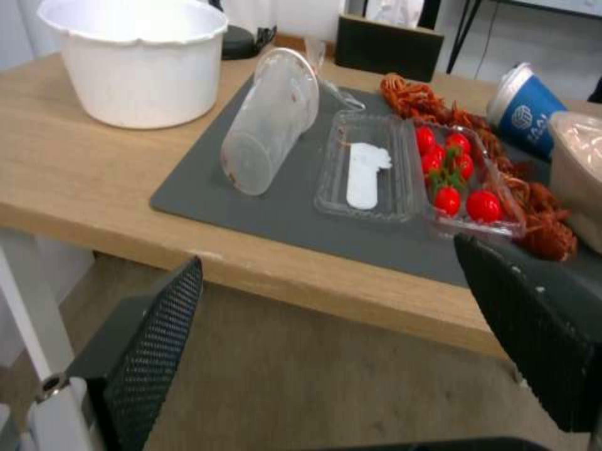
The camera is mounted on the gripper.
Operator: Out of the blue paper cup at pixel (526, 111) and the lidded bowl at pixel (579, 175), which one is the farther away?
Robot: The blue paper cup.
Operator: I need to know: is pixel (398, 45) over 0.97 m from the camera? Yes or no?
Robot: No.
Operator: If you measured from the camera, would pixel (256, 400) or pixel (374, 231) be closer?
Robot: Pixel (374, 231).
Operator: What's the camera depth reading for pixel (197, 62)?
Robot: Approx. 0.386 m.
